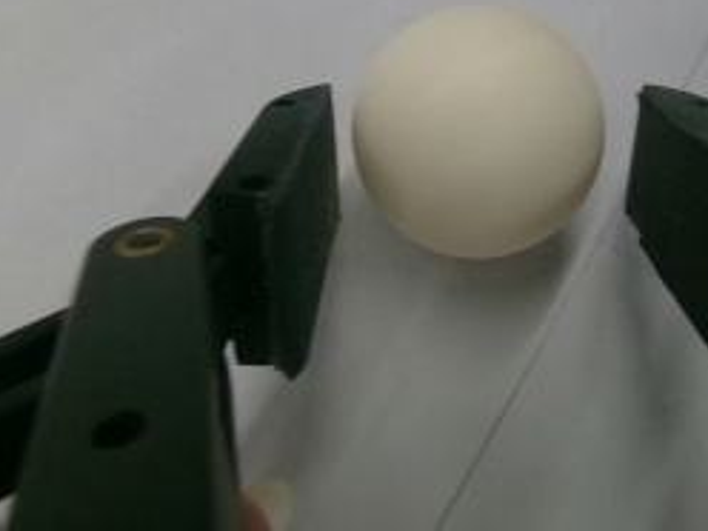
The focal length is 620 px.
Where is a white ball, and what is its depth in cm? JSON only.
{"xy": [478, 112], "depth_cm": 8.3}
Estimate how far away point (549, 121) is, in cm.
8.6
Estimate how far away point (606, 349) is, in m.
0.108
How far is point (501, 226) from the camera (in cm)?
8.9
